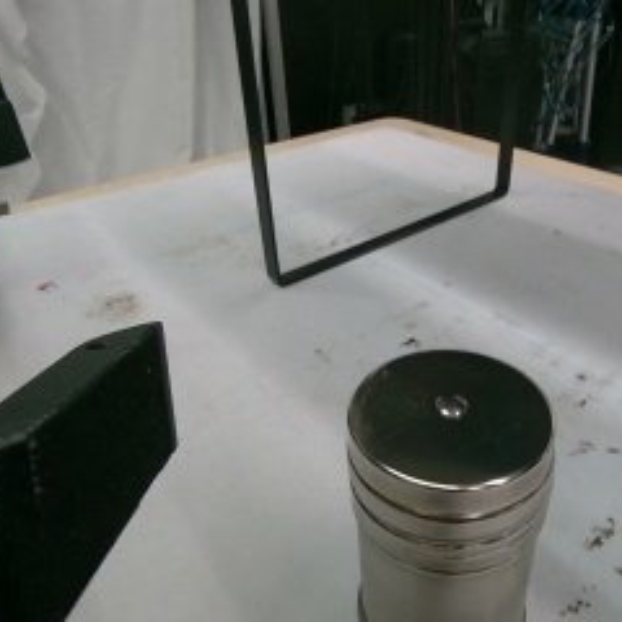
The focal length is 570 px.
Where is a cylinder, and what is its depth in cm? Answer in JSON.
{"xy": [449, 493], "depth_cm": 9.3}
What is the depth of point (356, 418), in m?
0.107
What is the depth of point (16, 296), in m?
0.304
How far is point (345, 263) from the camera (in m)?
0.330
